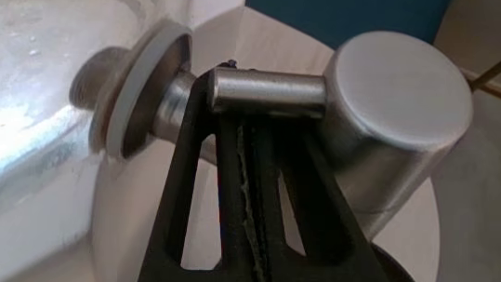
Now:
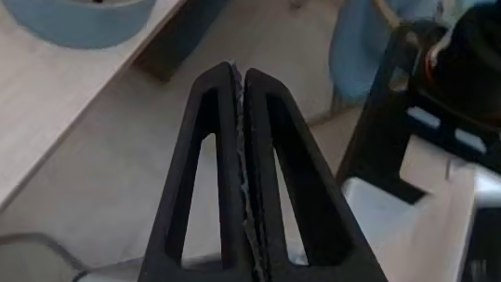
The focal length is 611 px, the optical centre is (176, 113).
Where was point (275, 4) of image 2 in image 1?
hidden
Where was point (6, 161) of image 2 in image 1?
out of view
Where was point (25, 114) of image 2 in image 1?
out of view
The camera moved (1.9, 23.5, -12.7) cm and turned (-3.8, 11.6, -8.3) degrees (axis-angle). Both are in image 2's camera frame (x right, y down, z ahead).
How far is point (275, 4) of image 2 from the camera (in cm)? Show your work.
Match in image 1: hidden, so can't triangulate
Depth ~ 154.6 cm
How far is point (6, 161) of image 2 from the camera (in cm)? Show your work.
Match in image 1: out of view, so can't triangulate
Depth ~ 37.1 cm
